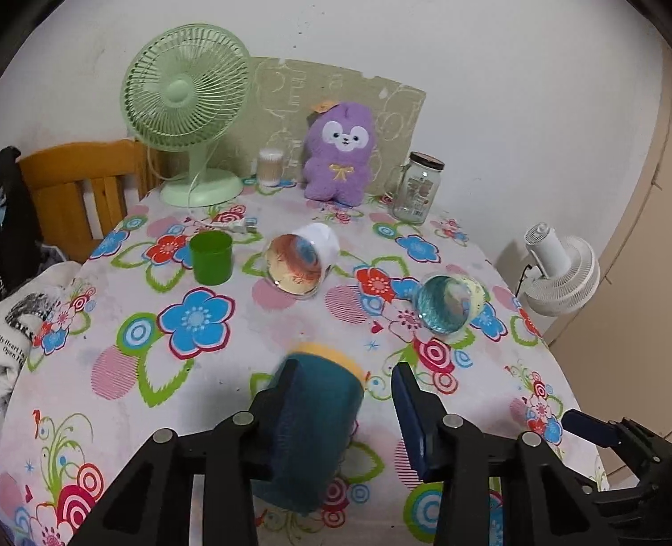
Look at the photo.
Q: which is nearer, pixel <553, 149> or pixel <418, 436>
A: Pixel <418, 436>
Q: which is nearer, pixel <113, 256> or pixel <559, 261>
A: Pixel <113, 256>
Q: which is nearer, pixel <379, 407> or pixel <173, 135>
A: Pixel <379, 407>
Q: Pixel <411, 298> to pixel <553, 149>, how far?
A: Approx. 74.2 cm
